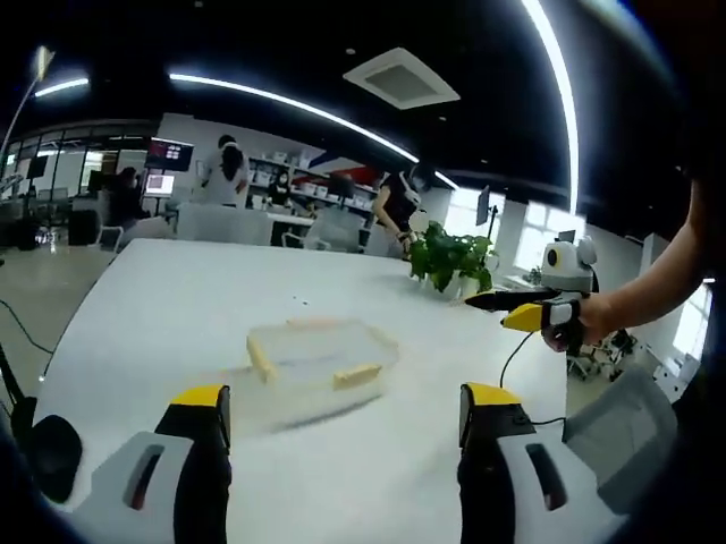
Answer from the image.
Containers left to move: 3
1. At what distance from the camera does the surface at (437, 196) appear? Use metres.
5.90 m
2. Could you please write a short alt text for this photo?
A gripper's view of a white table in a busy office, with people in the background.
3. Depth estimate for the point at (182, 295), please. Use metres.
0.40 m
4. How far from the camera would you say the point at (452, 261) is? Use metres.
0.80 m
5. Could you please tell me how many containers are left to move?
3 containers
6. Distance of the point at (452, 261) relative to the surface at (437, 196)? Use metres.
5.78 m
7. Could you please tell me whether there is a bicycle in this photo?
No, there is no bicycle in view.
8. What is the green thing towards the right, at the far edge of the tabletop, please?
A leafy plant
